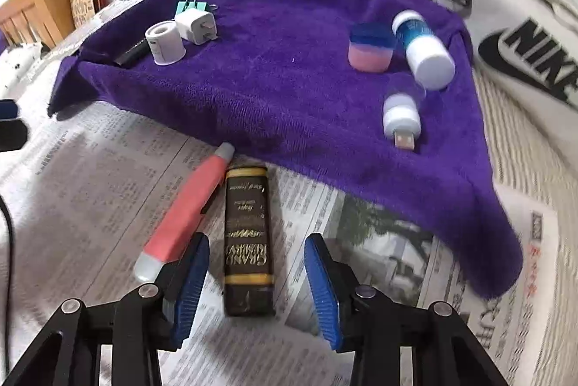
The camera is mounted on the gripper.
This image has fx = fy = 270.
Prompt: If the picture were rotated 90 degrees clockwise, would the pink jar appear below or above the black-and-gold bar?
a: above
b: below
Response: b

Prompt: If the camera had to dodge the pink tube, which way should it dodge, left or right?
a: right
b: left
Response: a

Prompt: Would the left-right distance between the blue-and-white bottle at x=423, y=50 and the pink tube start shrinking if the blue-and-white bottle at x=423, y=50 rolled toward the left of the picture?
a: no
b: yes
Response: b

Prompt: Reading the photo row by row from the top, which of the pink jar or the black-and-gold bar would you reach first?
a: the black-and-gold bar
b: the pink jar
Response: b

